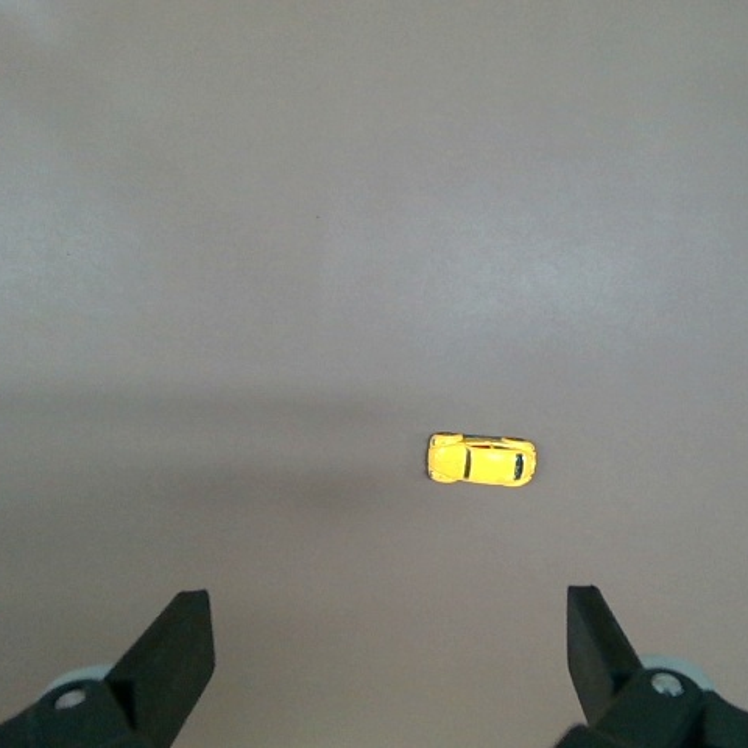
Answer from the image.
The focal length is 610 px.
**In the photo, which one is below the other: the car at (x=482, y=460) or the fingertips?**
The fingertips.

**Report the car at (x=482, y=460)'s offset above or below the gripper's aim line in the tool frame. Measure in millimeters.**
down: 68

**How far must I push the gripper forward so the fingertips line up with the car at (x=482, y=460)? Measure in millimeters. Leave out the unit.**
409

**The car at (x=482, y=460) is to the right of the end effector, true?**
Yes.

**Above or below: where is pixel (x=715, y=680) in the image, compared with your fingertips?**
Below.

